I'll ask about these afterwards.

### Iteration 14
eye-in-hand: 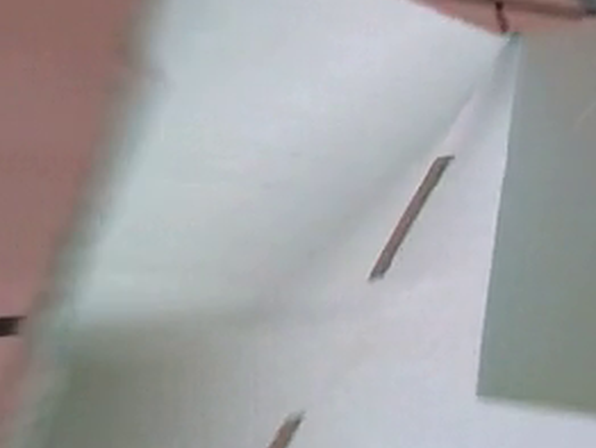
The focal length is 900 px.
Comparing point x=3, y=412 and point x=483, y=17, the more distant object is point x=483, y=17.
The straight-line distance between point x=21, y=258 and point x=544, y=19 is 8.9 inches.
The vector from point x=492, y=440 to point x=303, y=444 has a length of 2.3 inches.
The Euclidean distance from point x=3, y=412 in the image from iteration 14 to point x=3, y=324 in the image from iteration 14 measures 0.7 inches.

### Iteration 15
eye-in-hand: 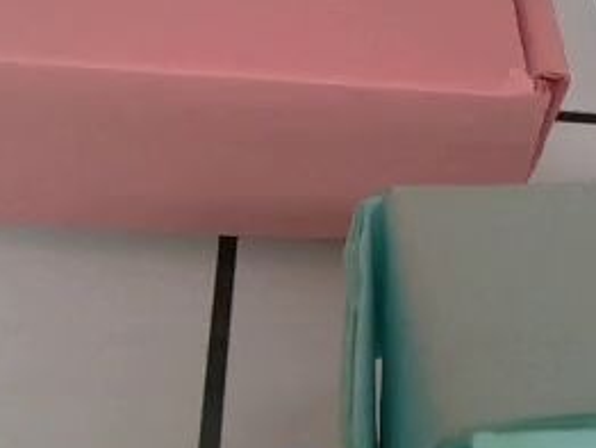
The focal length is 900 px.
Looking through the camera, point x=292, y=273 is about 7.3 inches away.
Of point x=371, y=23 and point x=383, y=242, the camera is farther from point x=371, y=23.

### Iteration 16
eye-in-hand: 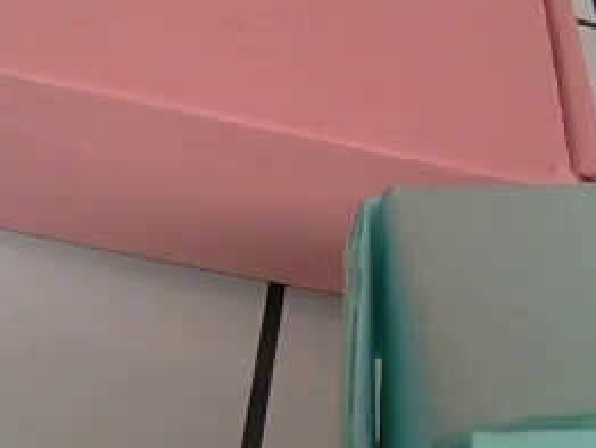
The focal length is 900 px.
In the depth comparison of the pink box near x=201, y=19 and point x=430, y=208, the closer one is point x=430, y=208.
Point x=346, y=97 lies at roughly 7.3 inches from the camera.
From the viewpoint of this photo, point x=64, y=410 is 7.0 inches away.
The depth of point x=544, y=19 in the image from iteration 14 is 13.2 inches.
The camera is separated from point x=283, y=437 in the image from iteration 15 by 6.5 inches.
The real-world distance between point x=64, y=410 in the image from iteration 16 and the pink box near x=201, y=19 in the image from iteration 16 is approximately 3.3 inches.
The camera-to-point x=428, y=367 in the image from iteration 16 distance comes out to 2.4 inches.
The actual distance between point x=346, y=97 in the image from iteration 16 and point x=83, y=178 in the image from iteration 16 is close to 2.2 inches.
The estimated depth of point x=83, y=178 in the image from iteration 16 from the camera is 7.4 inches.
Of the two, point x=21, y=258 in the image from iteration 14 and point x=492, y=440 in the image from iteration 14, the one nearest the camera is point x=21, y=258 in the image from iteration 14.
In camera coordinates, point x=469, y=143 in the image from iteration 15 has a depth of 6.6 inches.
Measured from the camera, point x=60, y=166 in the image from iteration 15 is 6.9 inches away.
